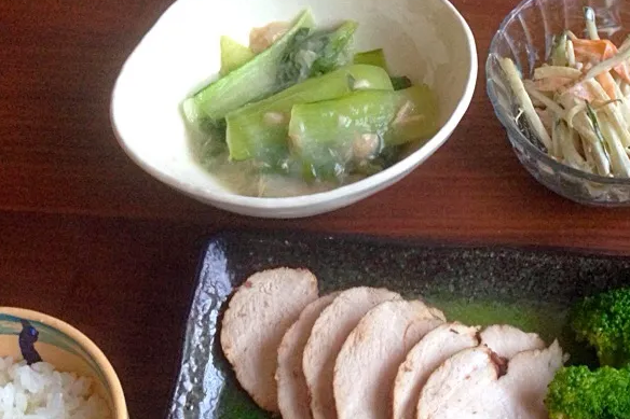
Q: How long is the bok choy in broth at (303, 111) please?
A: Somewhere around 10.2 centimetres.
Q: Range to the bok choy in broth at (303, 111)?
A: Estimated at 42.5 centimetres.
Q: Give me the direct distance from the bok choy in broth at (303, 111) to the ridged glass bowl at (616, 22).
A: I get 15.2 centimetres.
